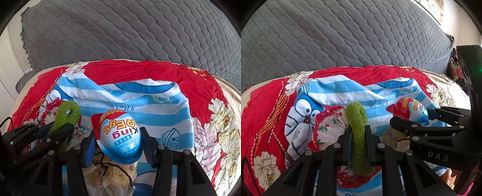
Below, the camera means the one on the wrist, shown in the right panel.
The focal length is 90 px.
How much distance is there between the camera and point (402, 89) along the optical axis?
0.691 ft

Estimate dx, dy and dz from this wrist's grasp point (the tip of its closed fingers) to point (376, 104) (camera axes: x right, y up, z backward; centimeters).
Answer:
(3.5, 3.3, -7.0)

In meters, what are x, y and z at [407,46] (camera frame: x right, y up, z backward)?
(0.287, 0.347, -0.434)

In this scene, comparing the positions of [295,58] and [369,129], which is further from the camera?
[295,58]

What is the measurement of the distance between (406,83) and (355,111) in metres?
0.145

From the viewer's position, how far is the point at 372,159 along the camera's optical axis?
64 millimetres

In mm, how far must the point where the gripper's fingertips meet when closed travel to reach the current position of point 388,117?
88

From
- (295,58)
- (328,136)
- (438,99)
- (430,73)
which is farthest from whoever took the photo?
(430,73)

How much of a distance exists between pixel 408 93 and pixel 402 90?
0.071 ft

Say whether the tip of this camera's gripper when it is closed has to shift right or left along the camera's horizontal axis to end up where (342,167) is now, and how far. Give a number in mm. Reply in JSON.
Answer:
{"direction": "left", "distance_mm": 19}

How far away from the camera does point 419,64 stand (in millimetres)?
552

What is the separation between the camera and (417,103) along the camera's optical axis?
12.0cm

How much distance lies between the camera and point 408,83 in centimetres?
19.0

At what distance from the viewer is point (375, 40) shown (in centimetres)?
36.6

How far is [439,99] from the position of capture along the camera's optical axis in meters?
0.255

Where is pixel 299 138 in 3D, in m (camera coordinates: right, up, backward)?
(-0.081, -0.046, -0.098)

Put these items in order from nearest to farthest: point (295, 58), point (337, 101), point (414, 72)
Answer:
point (337, 101)
point (295, 58)
point (414, 72)

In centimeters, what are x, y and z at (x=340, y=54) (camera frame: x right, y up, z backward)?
(-8.3, 21.1, -35.4)

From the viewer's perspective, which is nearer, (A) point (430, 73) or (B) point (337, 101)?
(B) point (337, 101)

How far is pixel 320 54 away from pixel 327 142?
0.359 m

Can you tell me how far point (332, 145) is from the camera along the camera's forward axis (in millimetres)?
77

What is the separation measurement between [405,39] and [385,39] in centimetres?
15.1

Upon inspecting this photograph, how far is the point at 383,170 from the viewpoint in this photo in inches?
2.05

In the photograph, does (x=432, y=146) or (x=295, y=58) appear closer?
(x=432, y=146)

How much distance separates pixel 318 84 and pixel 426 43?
776 millimetres

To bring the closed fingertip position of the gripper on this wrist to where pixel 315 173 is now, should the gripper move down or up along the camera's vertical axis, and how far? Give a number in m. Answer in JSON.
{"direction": "down", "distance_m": 0.026}

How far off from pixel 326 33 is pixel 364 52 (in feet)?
0.639
